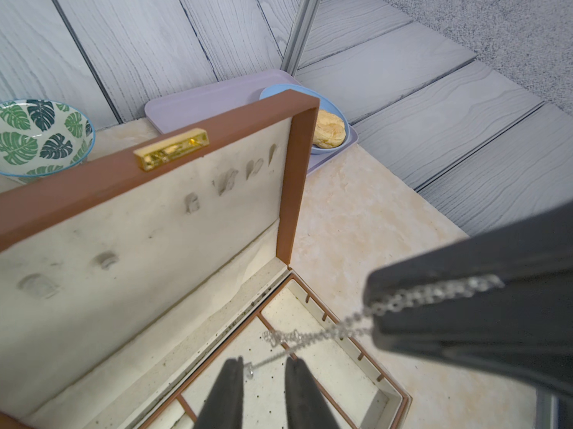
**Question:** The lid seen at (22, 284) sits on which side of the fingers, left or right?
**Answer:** Left

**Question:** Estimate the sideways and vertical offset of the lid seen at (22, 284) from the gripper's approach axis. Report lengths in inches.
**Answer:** 3.6 inches left and 0.8 inches up

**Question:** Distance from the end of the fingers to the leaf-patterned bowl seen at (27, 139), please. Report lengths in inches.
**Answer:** Around 15.6 inches

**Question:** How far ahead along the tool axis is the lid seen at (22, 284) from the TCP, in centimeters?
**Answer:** Around 1.6 centimeters

